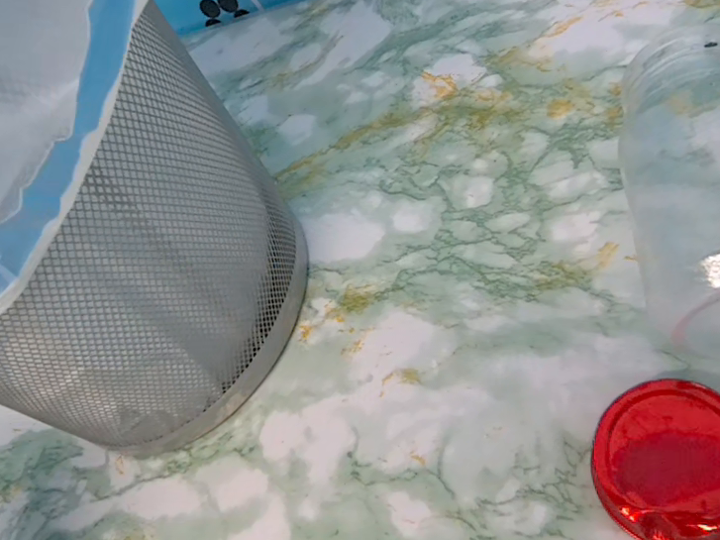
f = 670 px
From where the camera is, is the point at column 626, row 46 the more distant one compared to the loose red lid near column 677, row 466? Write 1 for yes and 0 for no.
1

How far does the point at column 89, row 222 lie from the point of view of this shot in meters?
0.27 m

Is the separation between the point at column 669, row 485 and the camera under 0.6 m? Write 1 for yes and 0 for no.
1

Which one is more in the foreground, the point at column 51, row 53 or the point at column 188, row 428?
the point at column 51, row 53

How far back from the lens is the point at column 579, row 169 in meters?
0.38 m

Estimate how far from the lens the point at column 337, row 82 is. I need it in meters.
0.51 m

